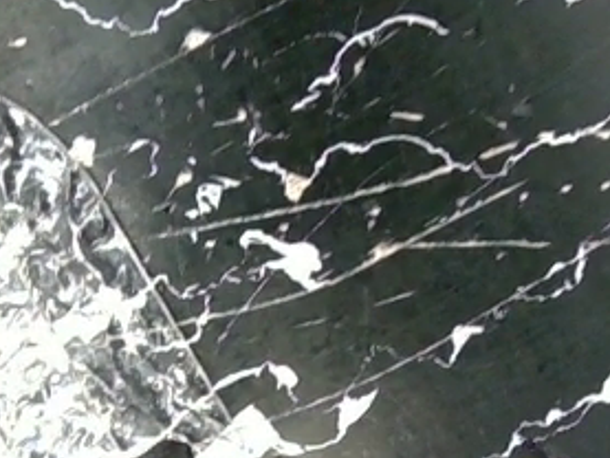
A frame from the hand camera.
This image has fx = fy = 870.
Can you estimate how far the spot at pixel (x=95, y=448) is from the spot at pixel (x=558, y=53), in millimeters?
150 millimetres.
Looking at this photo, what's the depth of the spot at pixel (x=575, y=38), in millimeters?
213 millimetres.
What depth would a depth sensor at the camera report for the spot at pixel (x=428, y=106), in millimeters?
212 millimetres.
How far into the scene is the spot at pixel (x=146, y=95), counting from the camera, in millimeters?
206 millimetres.
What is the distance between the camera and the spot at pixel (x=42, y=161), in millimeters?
205 millimetres.
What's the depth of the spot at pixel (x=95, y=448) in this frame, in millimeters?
216 millimetres.
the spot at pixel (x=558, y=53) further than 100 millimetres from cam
Yes.
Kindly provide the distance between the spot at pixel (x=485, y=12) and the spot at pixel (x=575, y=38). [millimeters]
24 millimetres.
